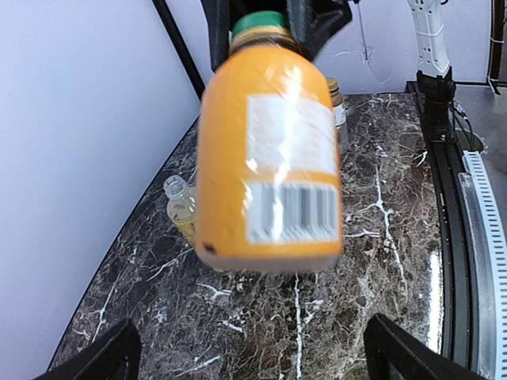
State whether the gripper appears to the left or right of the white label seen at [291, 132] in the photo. left
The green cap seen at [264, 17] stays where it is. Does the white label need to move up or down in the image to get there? up
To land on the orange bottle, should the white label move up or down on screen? down
